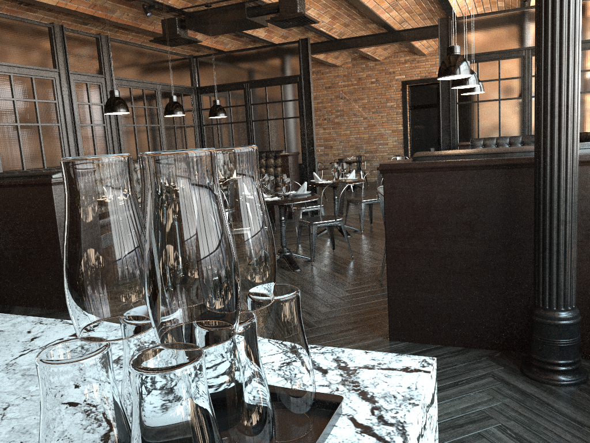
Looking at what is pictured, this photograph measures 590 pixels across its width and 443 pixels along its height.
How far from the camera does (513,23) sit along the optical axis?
25.0ft

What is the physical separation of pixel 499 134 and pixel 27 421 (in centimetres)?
815

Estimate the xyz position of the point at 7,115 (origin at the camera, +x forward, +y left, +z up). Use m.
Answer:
(6.19, 3.48, 1.28)

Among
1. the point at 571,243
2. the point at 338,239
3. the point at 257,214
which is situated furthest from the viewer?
the point at 338,239

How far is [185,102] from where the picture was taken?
31.3ft

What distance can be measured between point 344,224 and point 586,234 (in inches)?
190

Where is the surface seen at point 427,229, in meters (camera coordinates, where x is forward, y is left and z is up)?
(3.13, -0.81, -0.05)

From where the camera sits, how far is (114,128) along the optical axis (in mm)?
7845

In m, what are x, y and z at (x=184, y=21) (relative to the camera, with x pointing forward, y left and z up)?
(8.16, 1.77, 3.20)

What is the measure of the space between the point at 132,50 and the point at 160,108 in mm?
1043

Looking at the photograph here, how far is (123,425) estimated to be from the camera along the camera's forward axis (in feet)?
1.89

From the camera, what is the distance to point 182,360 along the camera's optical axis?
0.51 meters

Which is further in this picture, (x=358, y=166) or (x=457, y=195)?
(x=358, y=166)

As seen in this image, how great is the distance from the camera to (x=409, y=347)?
322 centimetres

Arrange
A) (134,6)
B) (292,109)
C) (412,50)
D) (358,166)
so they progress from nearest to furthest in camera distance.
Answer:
(134,6) → (292,109) → (412,50) → (358,166)

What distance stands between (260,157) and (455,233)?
6386 millimetres

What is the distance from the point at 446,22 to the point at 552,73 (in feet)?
20.1

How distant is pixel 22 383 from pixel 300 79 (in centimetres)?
851

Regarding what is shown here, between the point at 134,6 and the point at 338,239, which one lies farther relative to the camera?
the point at 134,6

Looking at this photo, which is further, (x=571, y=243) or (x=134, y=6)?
(x=134, y=6)

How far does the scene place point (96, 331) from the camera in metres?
0.57

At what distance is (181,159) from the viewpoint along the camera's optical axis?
0.51 metres

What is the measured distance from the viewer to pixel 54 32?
677 centimetres
